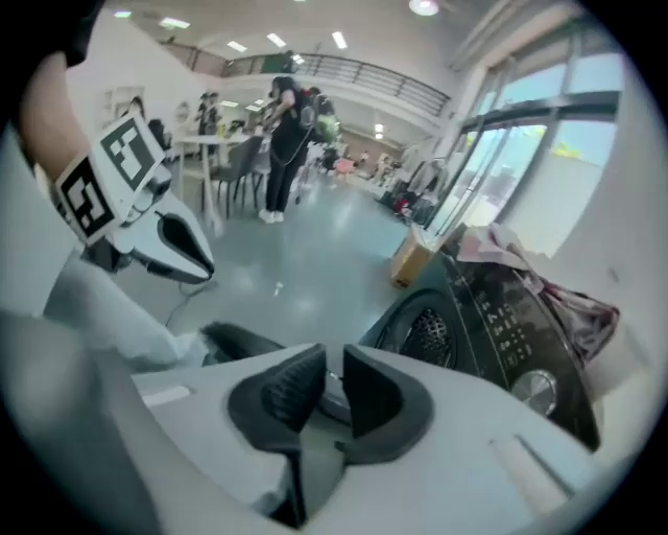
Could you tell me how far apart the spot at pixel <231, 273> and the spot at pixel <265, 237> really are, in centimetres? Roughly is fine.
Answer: 52 cm
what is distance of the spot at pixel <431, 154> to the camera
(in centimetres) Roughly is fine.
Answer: 269 cm
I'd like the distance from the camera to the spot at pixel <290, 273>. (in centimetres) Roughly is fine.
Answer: 122 cm
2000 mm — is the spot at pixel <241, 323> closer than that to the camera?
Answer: yes
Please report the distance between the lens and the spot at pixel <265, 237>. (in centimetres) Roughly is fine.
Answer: 143 cm
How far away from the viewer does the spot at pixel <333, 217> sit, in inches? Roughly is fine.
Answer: 86 in
